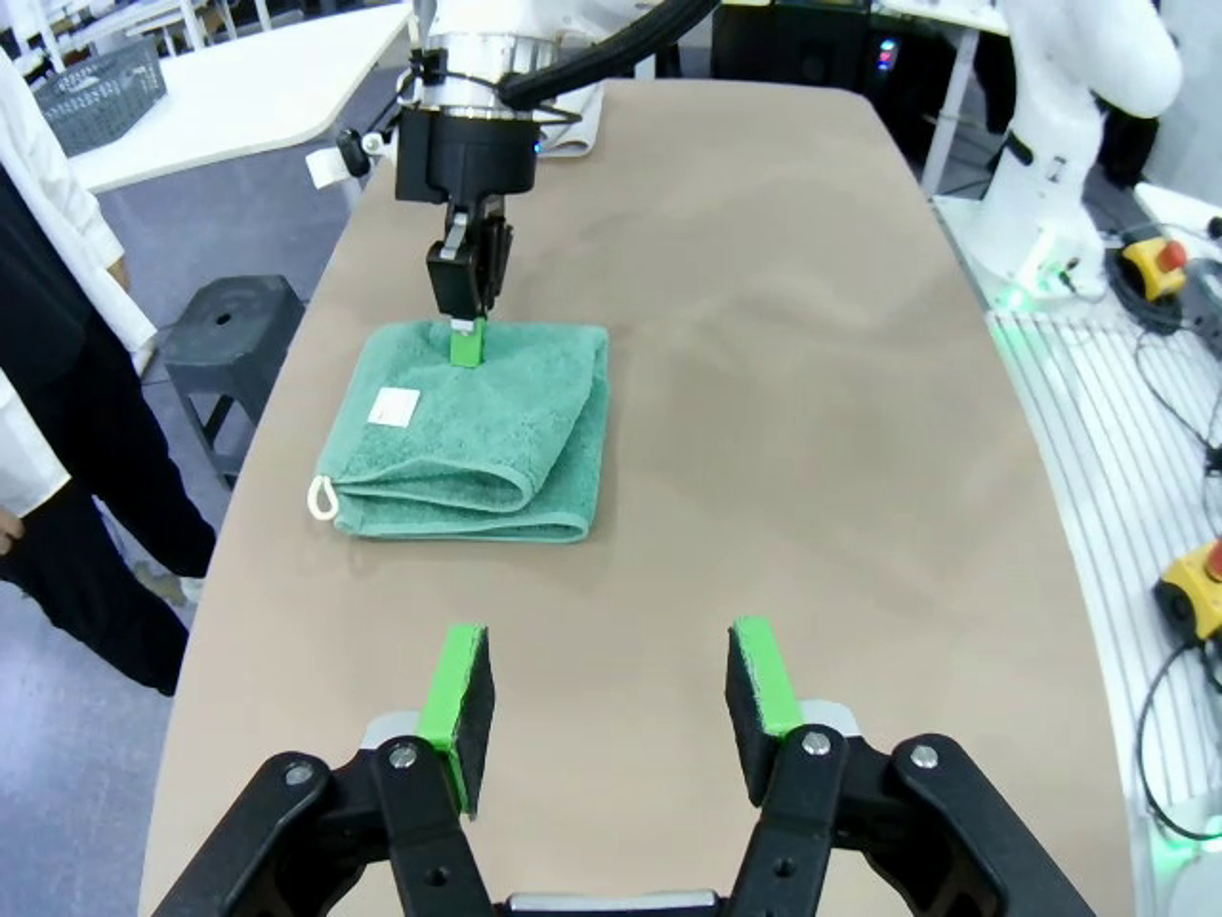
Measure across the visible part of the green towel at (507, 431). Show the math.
True span ~ 19.1 cm
Opposite edges: (332, 427), (603, 434)
Span in pixels = sqrt((603 - 332)**2 + (434 - 427)**2) = 271 px
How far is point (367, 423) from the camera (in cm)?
45.9
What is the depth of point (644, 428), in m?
0.478
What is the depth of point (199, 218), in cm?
226.0
